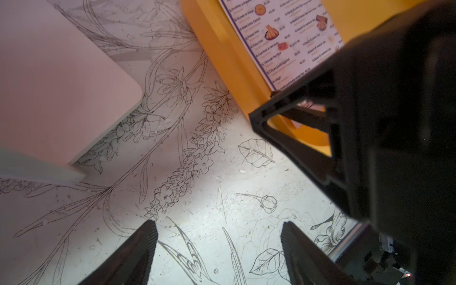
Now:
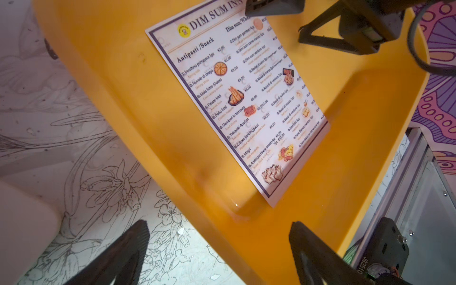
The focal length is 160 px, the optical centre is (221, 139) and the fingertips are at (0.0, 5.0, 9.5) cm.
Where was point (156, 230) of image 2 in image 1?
[202, 123]
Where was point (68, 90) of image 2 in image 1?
[152, 14]
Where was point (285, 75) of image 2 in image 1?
[318, 21]
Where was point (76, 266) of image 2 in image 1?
[148, 130]
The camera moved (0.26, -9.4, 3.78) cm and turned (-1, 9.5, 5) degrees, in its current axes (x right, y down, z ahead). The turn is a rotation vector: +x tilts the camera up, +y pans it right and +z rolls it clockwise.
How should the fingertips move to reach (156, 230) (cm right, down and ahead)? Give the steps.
Same point in image 1: (202, 123)
Lens distortion: small
Corrected for the turn = (202, 123) rotated by (1, -9.5, -5) degrees = (173, 123)
Shift in y = 123 − 230 = -107 px
Pixels from centre = 123 − 139 = -16 px
Depth = (focal length × move down − pixels from centre × move ahead) / shift = (160 × (-9.4) − (-16) × 3.78) / (-107) = (-1504 − (-60.48)) / (-107) = -1443.52 / (-107) = 13.5 cm
Right of the camera ≈ -5.4 cm
Down from the camera ≈ 7.2 cm
Offset = (right, down, depth) − fingertips = (-5.4, 7.2, 13.5) − (0.0, 5.0, 9.5) = (-5.4, 2.2, 4.0) cm
Would the fingertips close on that exact spot? no
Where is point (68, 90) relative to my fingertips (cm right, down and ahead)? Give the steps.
Same point in image 1: (152, 14)
Lens distortion: small, but non-square pixels can throw off triangulation
Depth by eye ≈ 13.0 cm
Right of the camera ≈ -12.4 cm
Down from the camera ≈ -3.7 cm
Offset = (right, down, depth) − fingertips = (-12.4, -3.7, 13.0) − (0.0, 5.0, 9.5) = (-12.4, -8.7, 3.5) cm
Would the fingertips close on that exact spot? no
